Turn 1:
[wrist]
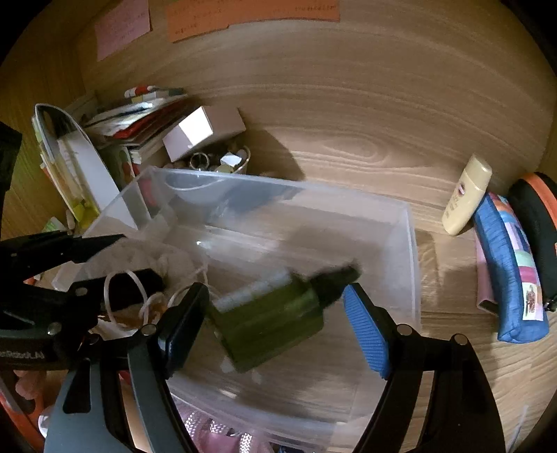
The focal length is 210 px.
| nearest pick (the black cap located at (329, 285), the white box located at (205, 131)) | The black cap |
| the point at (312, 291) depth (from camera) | 9.1 centimeters |
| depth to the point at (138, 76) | 20.9 centimeters |
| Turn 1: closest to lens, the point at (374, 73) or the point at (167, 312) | The point at (167, 312) |
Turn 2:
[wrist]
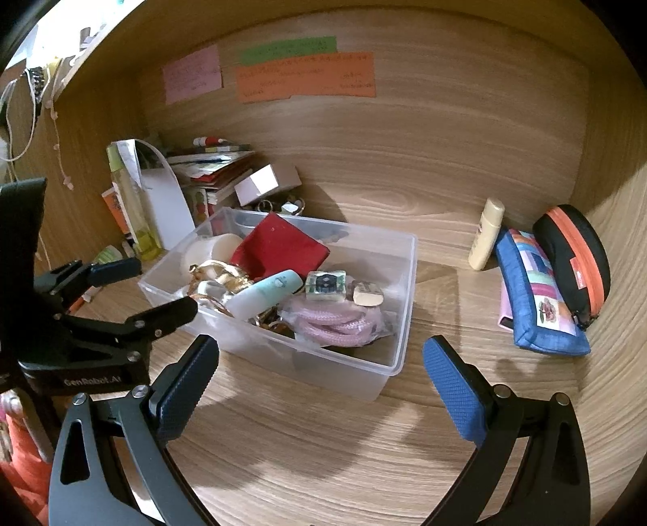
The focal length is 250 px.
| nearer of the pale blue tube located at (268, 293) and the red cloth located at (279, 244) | The pale blue tube |
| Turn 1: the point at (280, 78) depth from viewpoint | 19.1 centimeters |
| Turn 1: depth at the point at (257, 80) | 19.8 centimeters |
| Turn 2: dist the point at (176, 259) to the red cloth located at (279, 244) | 12.6 centimeters |
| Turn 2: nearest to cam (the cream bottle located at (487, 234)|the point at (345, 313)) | The point at (345, 313) |
